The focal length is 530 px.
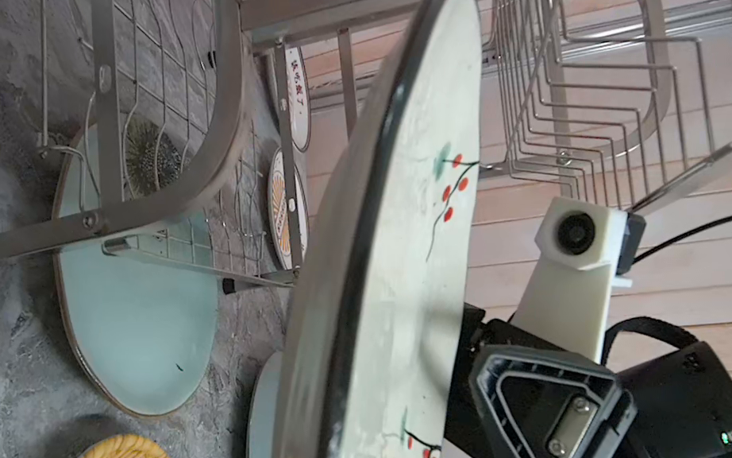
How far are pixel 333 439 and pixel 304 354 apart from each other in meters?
0.01

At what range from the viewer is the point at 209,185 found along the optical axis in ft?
0.68

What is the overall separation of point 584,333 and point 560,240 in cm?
4.7

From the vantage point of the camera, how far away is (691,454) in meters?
0.31

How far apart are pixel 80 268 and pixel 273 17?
186mm

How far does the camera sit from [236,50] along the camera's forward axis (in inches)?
8.36

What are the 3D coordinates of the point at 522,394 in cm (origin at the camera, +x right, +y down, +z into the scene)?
(7.0, 7.3, 25.4)

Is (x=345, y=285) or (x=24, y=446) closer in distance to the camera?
(x=345, y=285)

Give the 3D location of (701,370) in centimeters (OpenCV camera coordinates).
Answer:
(18.1, 7.5, 31.7)

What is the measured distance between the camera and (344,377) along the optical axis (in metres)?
0.08

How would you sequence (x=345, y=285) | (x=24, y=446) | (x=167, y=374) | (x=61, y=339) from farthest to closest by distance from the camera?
(x=167, y=374) → (x=61, y=339) → (x=24, y=446) → (x=345, y=285)

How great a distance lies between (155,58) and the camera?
0.45 meters

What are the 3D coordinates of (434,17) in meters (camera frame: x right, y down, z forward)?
(0.012, -0.036, 0.105)

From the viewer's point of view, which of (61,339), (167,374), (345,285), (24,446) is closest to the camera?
(345,285)

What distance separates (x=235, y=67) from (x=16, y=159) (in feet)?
0.50

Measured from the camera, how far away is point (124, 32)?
1.332 ft

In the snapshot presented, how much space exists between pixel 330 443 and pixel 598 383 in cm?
22.0

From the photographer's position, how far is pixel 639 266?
904mm

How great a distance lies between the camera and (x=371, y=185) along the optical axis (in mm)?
83

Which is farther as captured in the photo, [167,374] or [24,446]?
[167,374]

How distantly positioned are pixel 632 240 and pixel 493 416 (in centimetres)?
12.4

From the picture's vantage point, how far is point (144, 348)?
351mm
